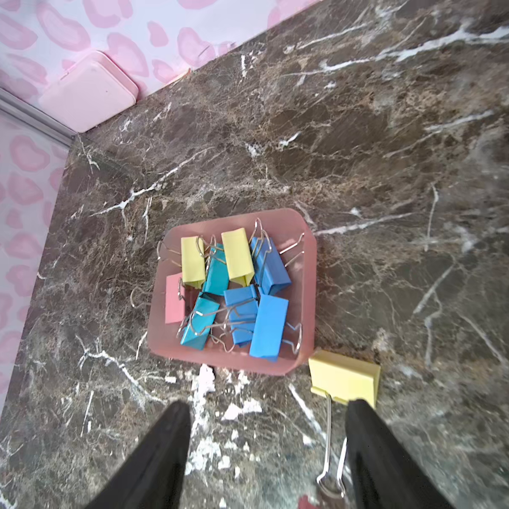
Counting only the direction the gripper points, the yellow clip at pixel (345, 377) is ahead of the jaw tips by 9.2 cm.
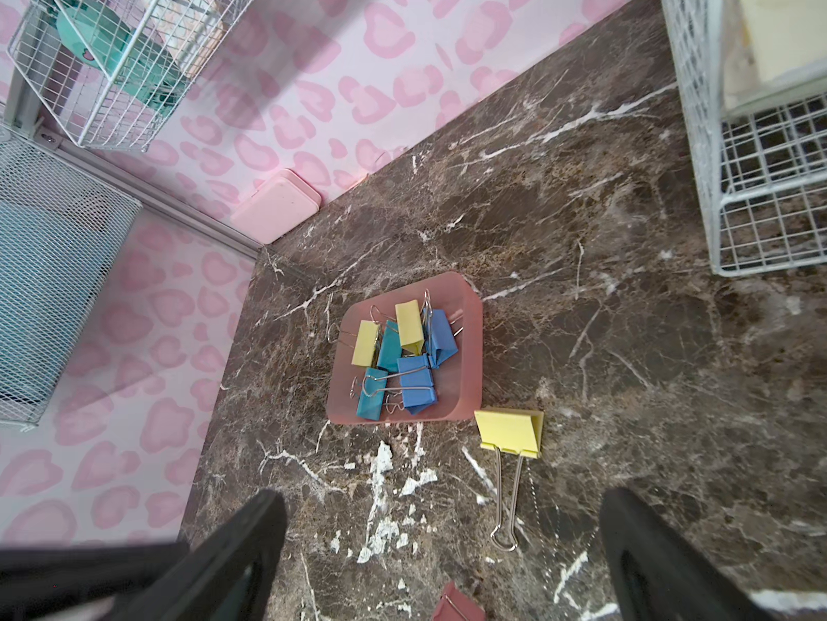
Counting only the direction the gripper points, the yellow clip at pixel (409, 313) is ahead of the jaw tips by 27.0 cm.
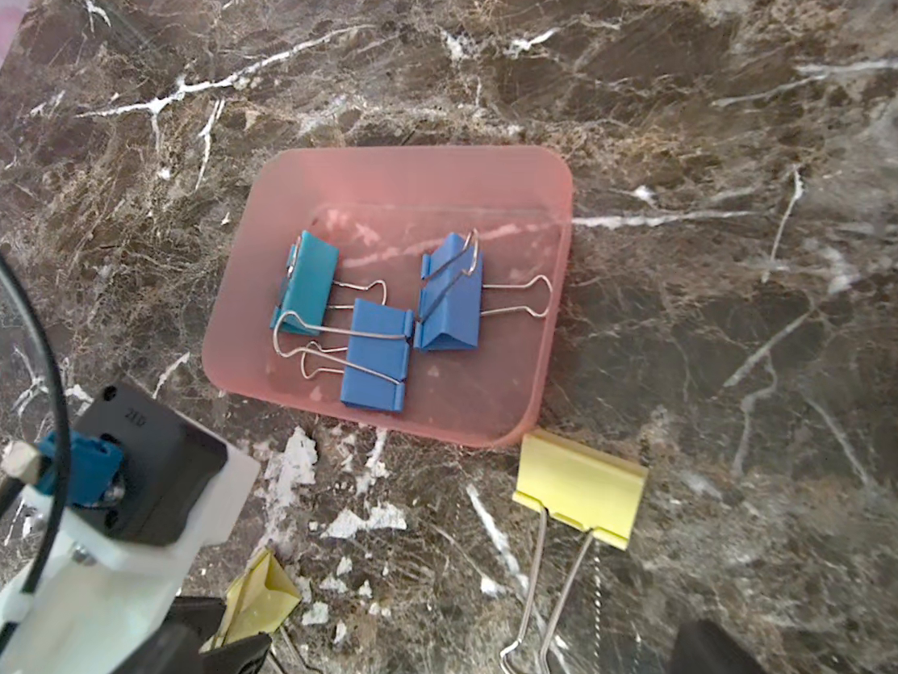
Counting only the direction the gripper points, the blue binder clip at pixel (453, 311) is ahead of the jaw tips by 18.5 cm.
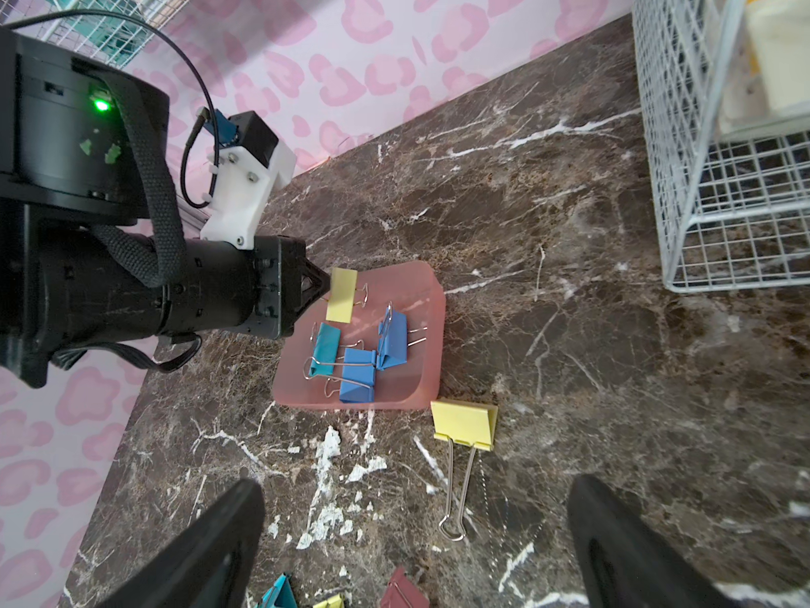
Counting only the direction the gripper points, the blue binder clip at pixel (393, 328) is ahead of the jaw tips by 23.6 cm.
